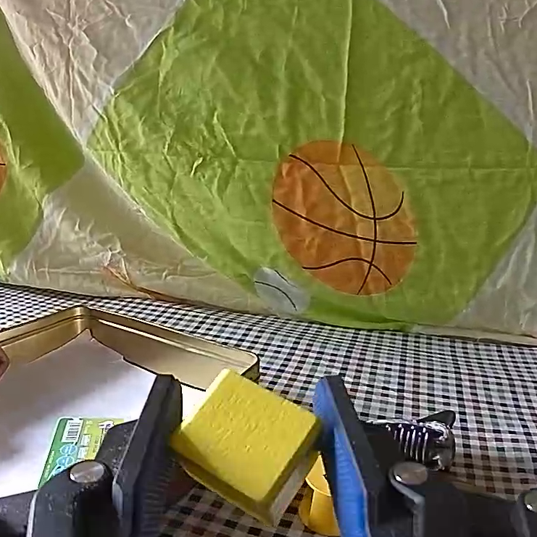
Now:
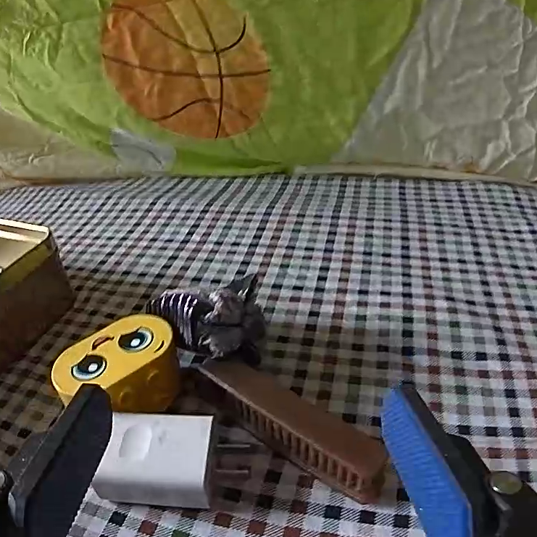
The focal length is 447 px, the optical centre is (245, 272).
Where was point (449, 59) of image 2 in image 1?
out of view
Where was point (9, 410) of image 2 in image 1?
[228, 511]
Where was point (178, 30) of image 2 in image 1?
[345, 193]
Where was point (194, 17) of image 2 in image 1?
[361, 183]
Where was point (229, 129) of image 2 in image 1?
[371, 288]
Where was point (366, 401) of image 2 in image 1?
hidden
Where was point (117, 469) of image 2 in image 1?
out of view
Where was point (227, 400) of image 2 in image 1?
hidden
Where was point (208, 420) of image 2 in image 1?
hidden
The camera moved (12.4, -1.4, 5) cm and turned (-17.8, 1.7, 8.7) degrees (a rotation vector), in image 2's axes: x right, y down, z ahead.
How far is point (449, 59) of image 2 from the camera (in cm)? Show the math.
Same point in image 1: out of view, so can't triangulate
Depth ~ 32.3 cm
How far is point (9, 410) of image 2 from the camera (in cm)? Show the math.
Same point in image 1: (228, 511)
Lens distortion: too large to triangulate
Depth ~ 20.6 cm
